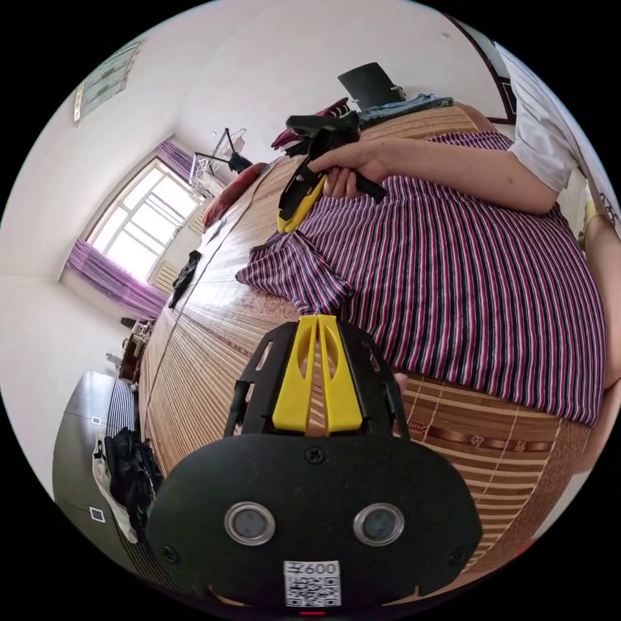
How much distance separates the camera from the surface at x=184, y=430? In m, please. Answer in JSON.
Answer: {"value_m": 0.350}
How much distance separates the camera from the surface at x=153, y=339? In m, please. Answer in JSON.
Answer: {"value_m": 1.157}
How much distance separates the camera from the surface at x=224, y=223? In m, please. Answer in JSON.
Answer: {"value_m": 1.164}
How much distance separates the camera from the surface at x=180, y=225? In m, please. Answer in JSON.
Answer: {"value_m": 3.586}
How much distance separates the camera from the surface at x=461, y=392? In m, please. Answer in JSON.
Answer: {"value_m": 0.128}
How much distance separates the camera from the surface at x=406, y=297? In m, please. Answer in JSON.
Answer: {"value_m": 0.197}
